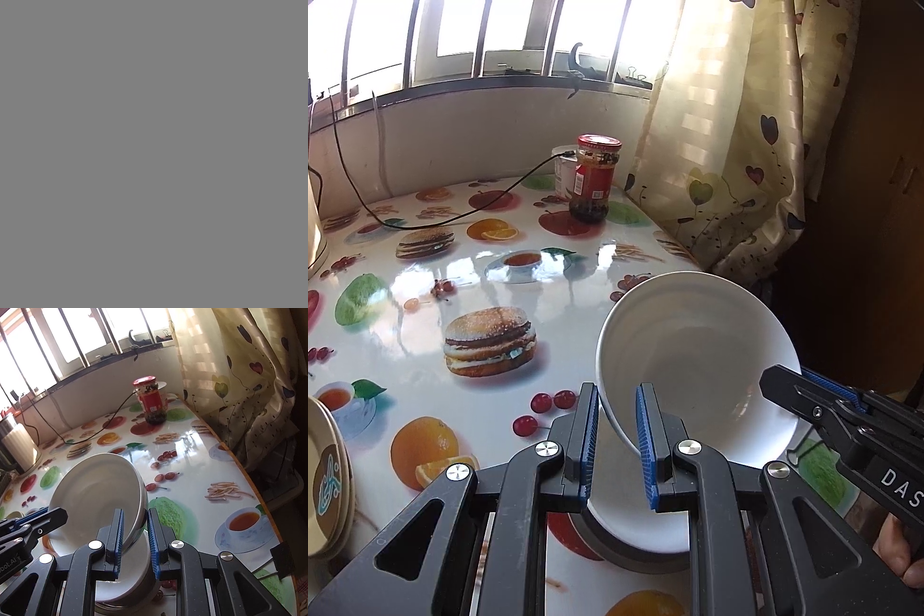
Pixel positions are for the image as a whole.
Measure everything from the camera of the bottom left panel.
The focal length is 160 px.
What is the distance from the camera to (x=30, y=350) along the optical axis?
40.7cm

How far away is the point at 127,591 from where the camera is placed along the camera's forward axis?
0.370ft

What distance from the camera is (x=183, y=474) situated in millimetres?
300

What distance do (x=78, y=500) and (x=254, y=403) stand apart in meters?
0.552

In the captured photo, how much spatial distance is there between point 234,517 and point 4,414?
98.5cm

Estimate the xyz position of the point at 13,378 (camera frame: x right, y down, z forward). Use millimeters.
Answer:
(-620, -403, 454)

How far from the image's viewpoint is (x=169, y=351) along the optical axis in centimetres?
52.9

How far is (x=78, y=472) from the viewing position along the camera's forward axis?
161 mm

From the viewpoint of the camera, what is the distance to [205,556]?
0.071 meters

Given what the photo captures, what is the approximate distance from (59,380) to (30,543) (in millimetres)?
672

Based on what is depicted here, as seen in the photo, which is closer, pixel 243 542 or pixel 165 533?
pixel 165 533

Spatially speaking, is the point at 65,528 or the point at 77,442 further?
the point at 77,442

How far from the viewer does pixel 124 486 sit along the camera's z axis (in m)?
0.146

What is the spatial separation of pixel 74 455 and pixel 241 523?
47.6 cm

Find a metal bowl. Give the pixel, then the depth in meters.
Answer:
[146, 585], 0.136 meters

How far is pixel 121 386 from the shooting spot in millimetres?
591

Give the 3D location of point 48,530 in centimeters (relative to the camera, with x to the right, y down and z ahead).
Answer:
(-9.3, 6.2, 11.3)

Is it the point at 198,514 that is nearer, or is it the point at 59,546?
the point at 59,546
